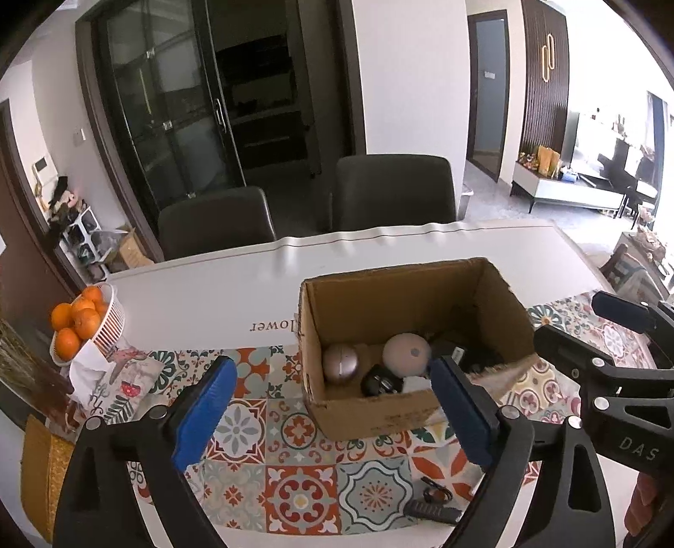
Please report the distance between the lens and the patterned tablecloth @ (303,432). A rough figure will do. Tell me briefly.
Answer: Depth: 30 centimetres.
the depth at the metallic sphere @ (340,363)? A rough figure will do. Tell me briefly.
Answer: Around 34 centimetres.
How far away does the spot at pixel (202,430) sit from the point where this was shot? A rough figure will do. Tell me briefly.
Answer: 7 centimetres or so.
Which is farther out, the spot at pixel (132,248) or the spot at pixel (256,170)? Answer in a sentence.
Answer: I think the spot at pixel (256,170).
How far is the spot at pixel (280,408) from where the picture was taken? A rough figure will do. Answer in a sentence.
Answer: I'd say 33 centimetres.
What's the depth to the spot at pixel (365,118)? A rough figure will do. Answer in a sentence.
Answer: It's roughly 115 centimetres from the lens.
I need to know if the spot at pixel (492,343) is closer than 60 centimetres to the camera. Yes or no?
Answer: Yes
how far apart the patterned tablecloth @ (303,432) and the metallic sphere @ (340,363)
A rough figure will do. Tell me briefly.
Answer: Approximately 11 centimetres.
